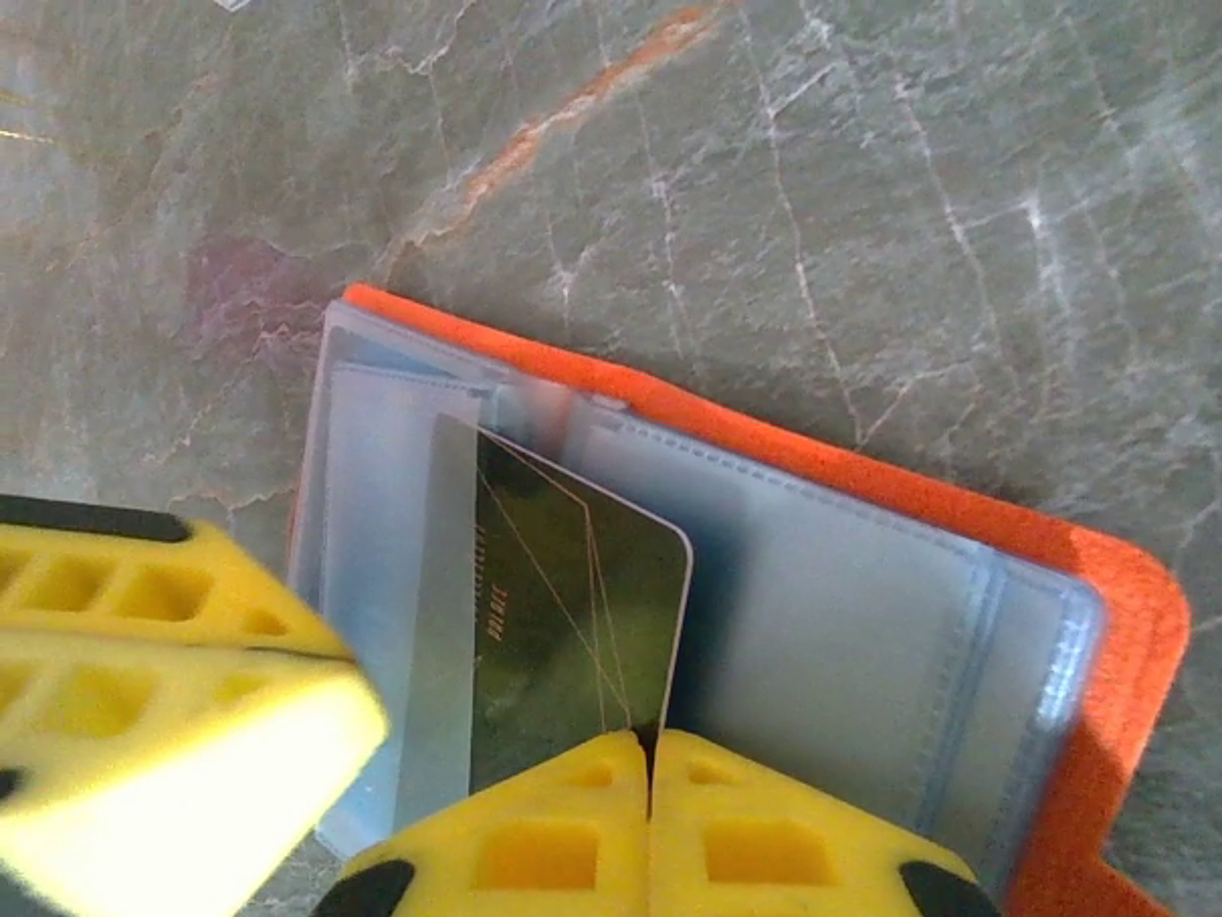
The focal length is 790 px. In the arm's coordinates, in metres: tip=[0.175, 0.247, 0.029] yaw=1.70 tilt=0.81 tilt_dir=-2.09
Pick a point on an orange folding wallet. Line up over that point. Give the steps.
Orange folding wallet: pixel (1115, 627)
Where the gripper would land: (732, 741)
Gap right in the image: about 0.046 m
Gap up in the image: about 0.020 m
Image right, in the arm's axes = (cos(yaw), sin(yaw)) = (cos(1.70), sin(1.70)) = (-0.129, 0.992)
Image up, in the arm's axes = (-sin(yaw), cos(yaw)) = (-0.992, -0.129)
Move = gap right * image right + gap up * image up = 0.046 * (-0.129, 0.992) + 0.020 * (-0.992, -0.129) = (-0.026, 0.043) m
Target = tip + move = (0.175, 0.247) + (-0.026, 0.043) = (0.149, 0.290) m
Length of the move = sqrt((-0.026)^2 + 0.043^2) = 0.050 m
Lined up before moving (within 0.02 m)? 0.050 >= 0.02, so no
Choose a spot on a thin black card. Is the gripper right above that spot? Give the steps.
Thin black card: pixel (576, 606)
Where the gripper would land: (732, 741)
Gap right in the image: about -0.015 m
Gap up in the image: about 0.018 m
Image right, in the arm's axes = (cos(yaw), sin(yaw)) = (cos(1.70), sin(1.70)) = (-0.129, 0.992)
Image up, in the arm's axes = (-sin(yaw), cos(yaw)) = (-0.992, -0.129)
Move = gap right * image right + gap up * image up = -0.015 * (-0.129, 0.992) + 0.018 * (-0.992, -0.129) = (-0.016, -0.017) m
Target = tip + move = (0.175, 0.247) + (-0.016, -0.017) = (0.159, 0.230) m
Length of the move = sqrt((-0.016)^2 + (-0.017)^2) = 0.023 m
Lined up (within 0.02 m)? 0.023 >= 0.02, so no
